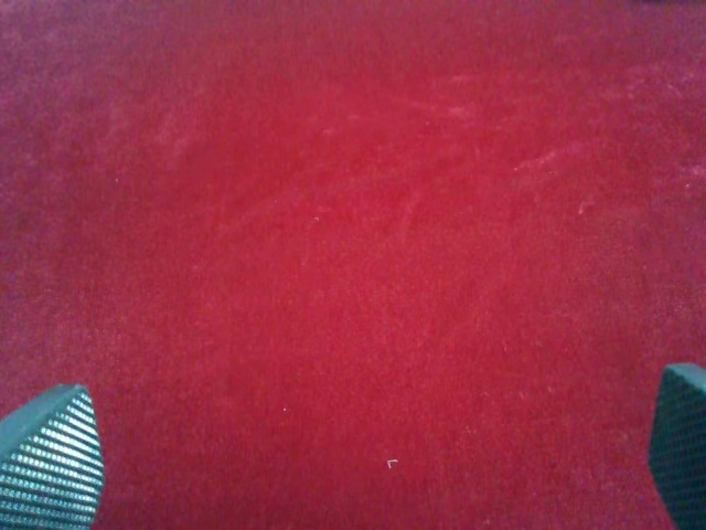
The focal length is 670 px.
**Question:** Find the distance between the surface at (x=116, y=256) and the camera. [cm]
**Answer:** 43.9

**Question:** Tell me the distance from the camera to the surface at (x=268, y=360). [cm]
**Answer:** 39.8

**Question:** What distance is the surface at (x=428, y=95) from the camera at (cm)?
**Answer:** 52.0

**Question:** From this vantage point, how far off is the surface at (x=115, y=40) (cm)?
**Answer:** 55.7

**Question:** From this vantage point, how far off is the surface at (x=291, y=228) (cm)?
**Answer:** 45.1

